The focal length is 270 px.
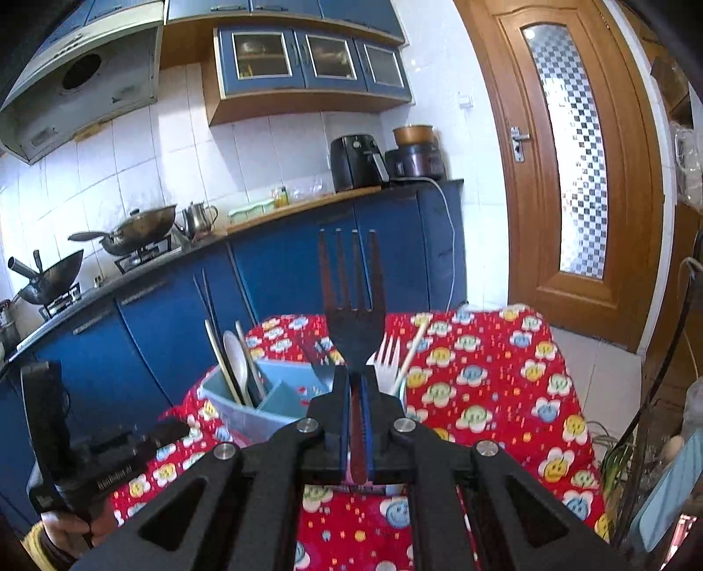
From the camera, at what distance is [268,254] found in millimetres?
795

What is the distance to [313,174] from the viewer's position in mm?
1343

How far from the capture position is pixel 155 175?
0.860 metres

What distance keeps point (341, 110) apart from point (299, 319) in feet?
4.589

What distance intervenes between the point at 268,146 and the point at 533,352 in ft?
4.546

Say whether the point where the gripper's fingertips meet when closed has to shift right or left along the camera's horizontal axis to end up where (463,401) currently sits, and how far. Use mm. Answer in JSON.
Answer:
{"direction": "right", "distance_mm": 129}

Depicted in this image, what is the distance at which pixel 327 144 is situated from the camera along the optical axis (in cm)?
134.2

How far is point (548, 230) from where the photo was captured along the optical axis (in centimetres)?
103.3

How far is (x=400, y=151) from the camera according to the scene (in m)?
1.253

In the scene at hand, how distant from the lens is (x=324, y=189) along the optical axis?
3.593 feet

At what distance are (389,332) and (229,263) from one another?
1.745 ft

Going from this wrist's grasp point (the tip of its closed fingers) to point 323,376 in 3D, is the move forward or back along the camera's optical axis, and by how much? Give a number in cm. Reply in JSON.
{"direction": "forward", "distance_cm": 10.5}

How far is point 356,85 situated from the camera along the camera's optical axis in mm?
1014

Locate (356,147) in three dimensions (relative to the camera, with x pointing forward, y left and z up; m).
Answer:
(1.101, -0.018, 0.734)

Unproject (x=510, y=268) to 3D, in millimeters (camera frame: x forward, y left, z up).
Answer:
(1293, -867, 202)

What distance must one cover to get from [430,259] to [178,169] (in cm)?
130.3

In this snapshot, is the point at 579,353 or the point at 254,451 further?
the point at 579,353

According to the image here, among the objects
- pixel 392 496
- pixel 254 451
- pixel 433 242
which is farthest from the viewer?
pixel 433 242

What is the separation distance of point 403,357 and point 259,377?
21.2 centimetres

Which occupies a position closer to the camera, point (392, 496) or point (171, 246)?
point (392, 496)

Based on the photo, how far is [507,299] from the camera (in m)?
1.411

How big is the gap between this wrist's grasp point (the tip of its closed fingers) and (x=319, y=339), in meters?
0.356

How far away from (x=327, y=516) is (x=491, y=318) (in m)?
0.391

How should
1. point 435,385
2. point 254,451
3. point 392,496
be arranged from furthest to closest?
point 435,385
point 392,496
point 254,451

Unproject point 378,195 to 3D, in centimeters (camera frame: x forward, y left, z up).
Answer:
(100.6, -10.3, 43.5)

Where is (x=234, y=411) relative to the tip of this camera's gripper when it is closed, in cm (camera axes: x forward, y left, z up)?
(7.7, 10.4, -5.6)

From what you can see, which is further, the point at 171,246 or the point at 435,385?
the point at 171,246
